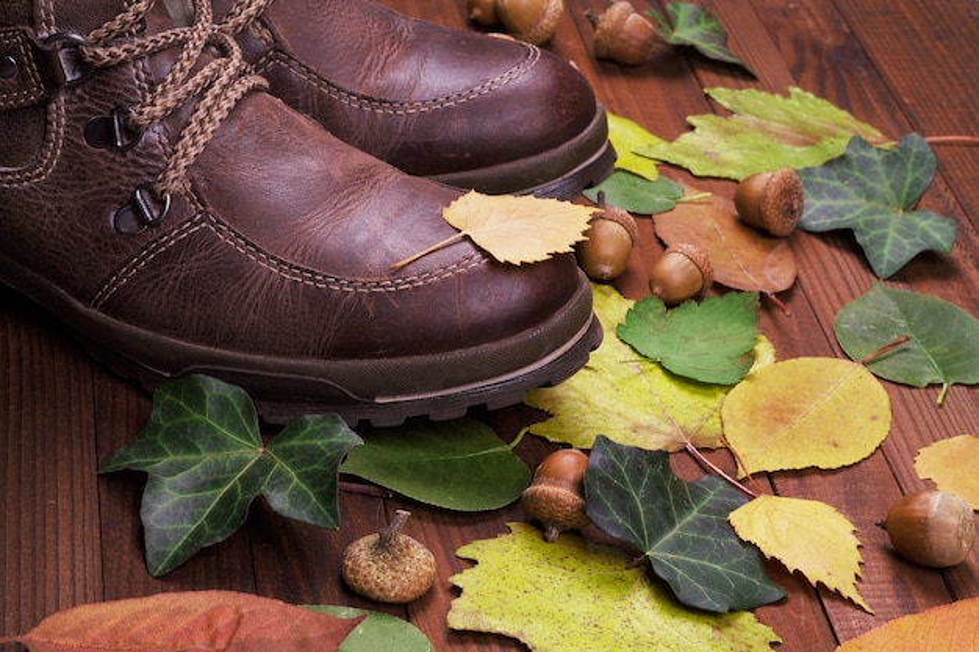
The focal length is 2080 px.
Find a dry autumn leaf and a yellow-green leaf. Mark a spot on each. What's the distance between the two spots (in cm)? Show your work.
Dry autumn leaf: pixel (513, 227), depth: about 52.0 cm
Yellow-green leaf: pixel (632, 394), depth: about 54.6 cm
Gap in the image plane: about 5.3 cm
Depth gap = 54.6 - 52.0 = 2.6 cm
Straight-line distance = sqrt(gap in the image plane^2 + depth gap^2) = sqrt(5.3^2 + 2.6^2) = 5.9 cm
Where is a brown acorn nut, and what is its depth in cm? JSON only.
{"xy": [388, 565], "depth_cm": 47.4}
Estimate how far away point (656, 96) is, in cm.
68.0
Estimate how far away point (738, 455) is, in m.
0.53
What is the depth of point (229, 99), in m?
0.50
